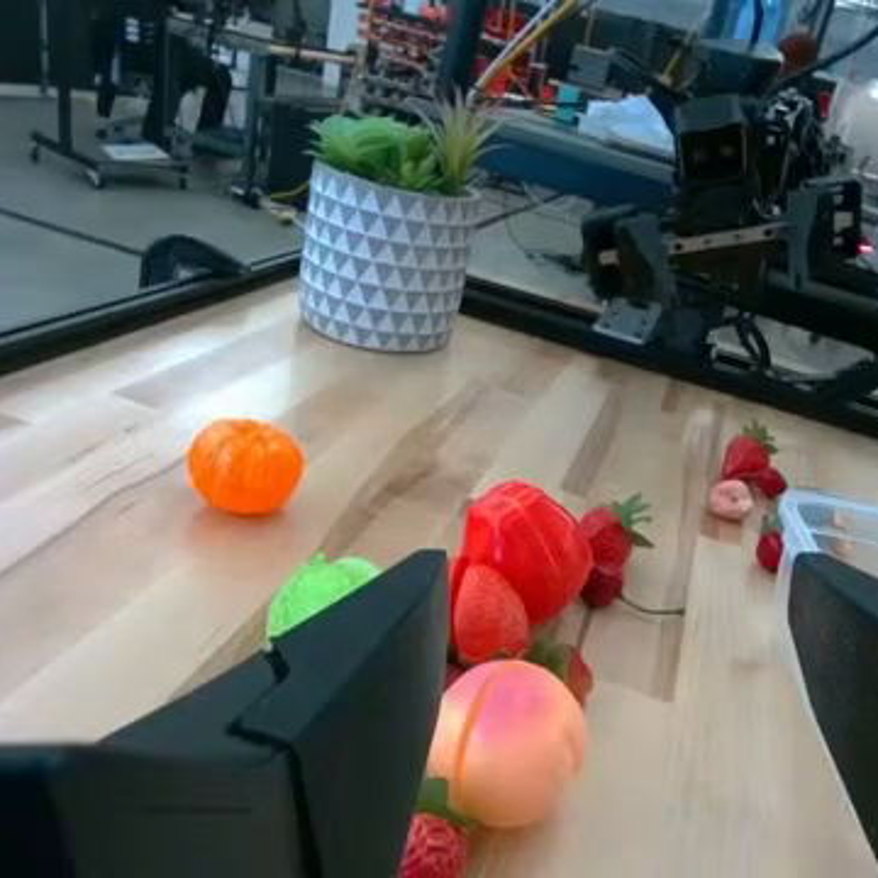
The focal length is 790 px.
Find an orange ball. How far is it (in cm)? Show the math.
Pixel: (242, 459)
Endpoints: (189, 467), (303, 467)
Apparent size = 303 − 189 = 114 px
True size ≈ 5.2 cm
Depth = focal length × true size ÷ apparent size = 790 × 5.2 ÷ 114 = 36.0 cm
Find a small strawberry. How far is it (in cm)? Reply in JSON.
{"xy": [486, 613], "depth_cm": 29.8}
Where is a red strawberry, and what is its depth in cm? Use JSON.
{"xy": [747, 459], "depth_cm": 56.7}
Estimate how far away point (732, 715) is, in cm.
35.1
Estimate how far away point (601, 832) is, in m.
0.276
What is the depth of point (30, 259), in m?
2.919
